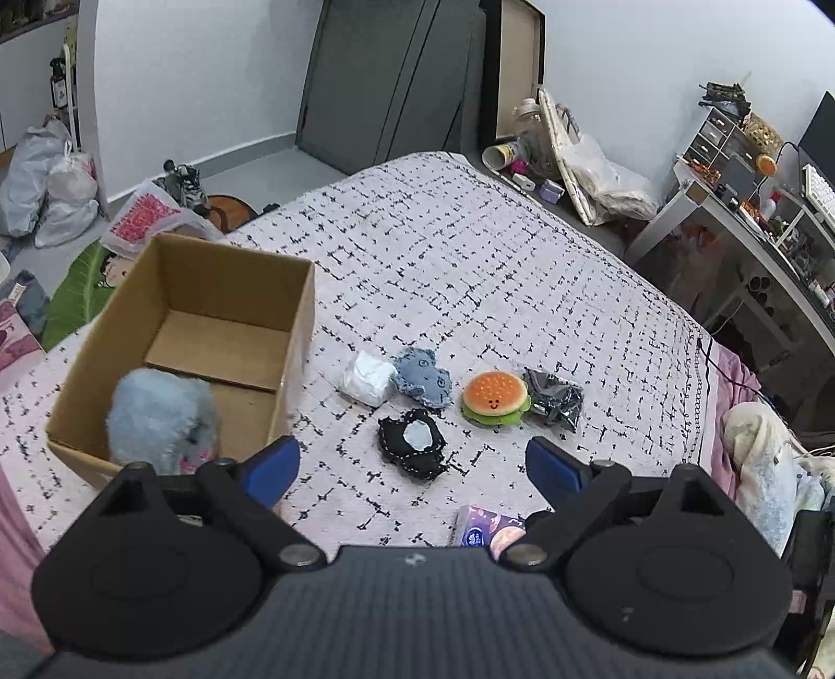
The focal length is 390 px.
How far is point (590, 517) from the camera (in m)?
0.07
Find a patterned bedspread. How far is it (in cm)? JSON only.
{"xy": [427, 253], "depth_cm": 47.6}
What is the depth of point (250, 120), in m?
1.21
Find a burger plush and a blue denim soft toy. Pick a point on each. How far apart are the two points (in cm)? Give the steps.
Burger plush: pixel (497, 397), depth ≈ 33.0 cm
Blue denim soft toy: pixel (418, 378), depth ≈ 34.2 cm
Gap in the image plane ≈ 7.0 cm
Depth gap = 34.2 - 33.0 = 1.2 cm
Distance = √(gap in the image plane² + depth gap²) = √(7.0² + 1.2²) = 7.1 cm
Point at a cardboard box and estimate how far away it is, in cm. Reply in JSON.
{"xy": [222, 314], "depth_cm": 33.1}
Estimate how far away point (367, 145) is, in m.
1.34
